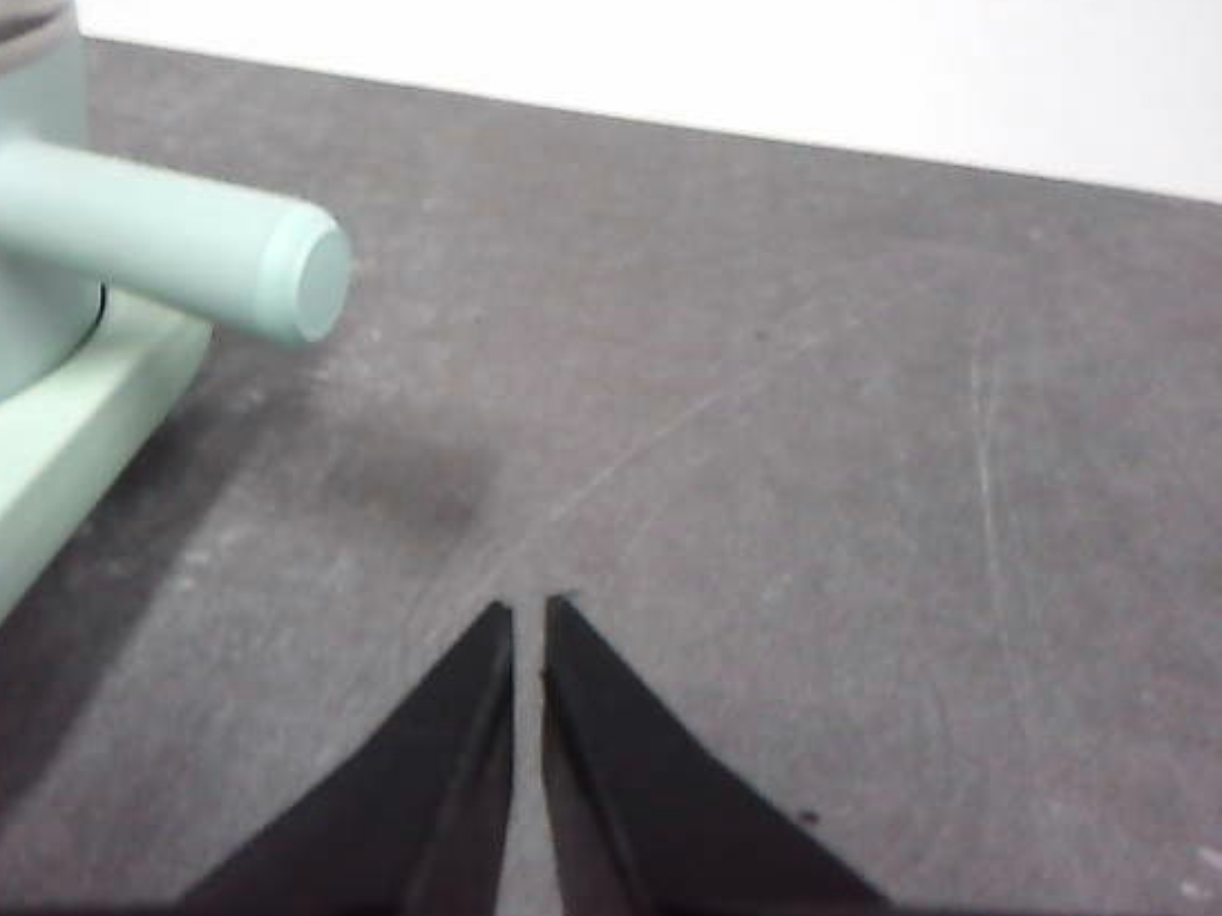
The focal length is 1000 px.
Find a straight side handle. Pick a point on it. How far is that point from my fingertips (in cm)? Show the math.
Where the fingertips would meet: pixel (533, 634), depth ≈ 12.3 cm
Straight side handle: pixel (153, 237), depth ≈ 21.7 cm
Forward = object depth - fingertip depth = 21.7 - 12.3 = 9.4 cm
Right of the fingertips ≈ -8.1 cm
Down from the fingertips ≈ -6.3 cm
Straight-line distance = √(forward² + right² + down²) = √(9.4² + (-8.1)² + (-6.3)²) = 13.9 cm
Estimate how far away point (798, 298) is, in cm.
49.2
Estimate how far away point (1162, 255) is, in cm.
59.7
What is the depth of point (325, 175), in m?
0.56
